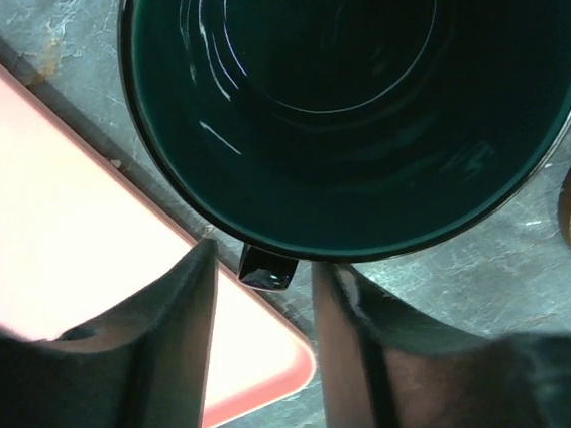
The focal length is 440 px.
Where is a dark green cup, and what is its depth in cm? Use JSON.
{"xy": [354, 80], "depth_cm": 15.4}
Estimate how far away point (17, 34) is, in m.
0.17
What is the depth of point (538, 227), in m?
0.21
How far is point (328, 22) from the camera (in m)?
0.15
